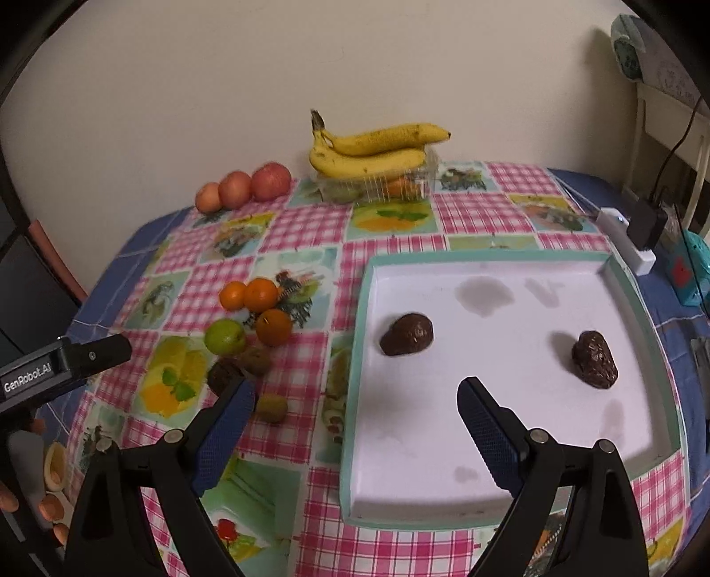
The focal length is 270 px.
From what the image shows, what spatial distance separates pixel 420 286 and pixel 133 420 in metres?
0.363

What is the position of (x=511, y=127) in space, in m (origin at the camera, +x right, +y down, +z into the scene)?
(0.296, -0.334, 0.366)

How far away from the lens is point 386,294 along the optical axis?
26.5 cm

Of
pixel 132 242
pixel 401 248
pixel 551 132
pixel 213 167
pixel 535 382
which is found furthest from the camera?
pixel 132 242

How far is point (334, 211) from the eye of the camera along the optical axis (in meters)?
0.385

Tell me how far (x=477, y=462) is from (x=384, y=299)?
0.169 m

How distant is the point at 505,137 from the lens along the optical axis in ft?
1.259

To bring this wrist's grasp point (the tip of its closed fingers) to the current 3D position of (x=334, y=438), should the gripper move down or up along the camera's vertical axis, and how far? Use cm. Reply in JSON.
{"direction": "down", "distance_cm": 6.5}

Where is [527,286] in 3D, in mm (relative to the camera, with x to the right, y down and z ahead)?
(176, -18, 235)

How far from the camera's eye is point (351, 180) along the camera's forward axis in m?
0.346

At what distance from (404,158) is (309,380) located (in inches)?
12.33

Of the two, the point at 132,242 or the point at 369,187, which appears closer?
the point at 369,187

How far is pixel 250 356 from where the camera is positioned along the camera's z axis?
8.90 inches

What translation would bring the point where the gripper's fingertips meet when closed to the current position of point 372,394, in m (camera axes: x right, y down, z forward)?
(0.013, 0.033, 0.076)

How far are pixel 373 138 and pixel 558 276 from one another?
0.309 m

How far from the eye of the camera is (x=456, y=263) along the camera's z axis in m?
0.254

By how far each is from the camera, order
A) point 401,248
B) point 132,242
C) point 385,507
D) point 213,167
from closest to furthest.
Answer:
point 385,507
point 401,248
point 213,167
point 132,242

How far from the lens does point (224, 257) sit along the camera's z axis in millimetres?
370

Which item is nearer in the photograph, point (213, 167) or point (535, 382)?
point (535, 382)

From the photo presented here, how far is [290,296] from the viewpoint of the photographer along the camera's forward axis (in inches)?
11.62

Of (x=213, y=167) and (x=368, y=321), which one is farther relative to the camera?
(x=213, y=167)

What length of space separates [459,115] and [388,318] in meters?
0.409

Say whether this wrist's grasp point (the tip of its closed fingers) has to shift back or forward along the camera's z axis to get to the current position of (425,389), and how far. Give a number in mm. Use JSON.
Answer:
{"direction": "forward", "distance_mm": 69}

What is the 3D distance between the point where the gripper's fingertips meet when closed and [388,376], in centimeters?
8.9

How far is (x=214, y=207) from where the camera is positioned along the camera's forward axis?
0.486m

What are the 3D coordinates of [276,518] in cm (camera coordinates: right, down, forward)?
(-5.8, 16.0, 15.2)

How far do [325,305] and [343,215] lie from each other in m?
0.160
